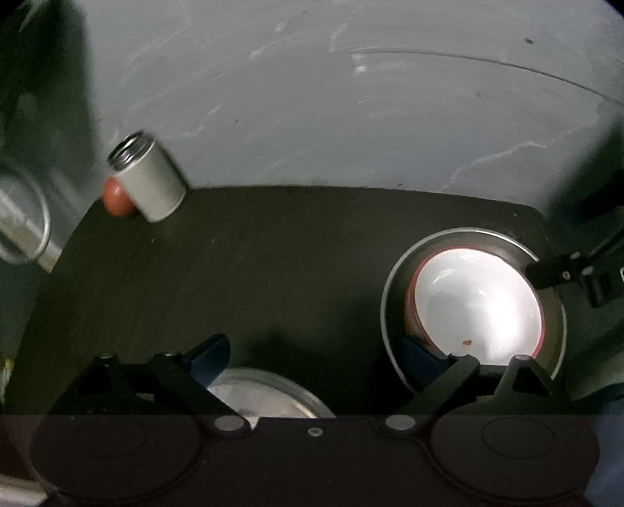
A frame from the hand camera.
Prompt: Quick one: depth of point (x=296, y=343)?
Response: 22.2 cm

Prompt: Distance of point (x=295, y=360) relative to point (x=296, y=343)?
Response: 1.4 cm

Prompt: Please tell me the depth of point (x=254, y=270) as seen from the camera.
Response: 26.7 cm

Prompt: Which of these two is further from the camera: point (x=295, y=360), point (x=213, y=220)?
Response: point (x=213, y=220)

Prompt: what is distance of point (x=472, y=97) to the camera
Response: 18.0 cm

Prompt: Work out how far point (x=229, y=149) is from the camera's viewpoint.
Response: 29.4 cm

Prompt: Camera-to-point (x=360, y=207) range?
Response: 28.3 cm

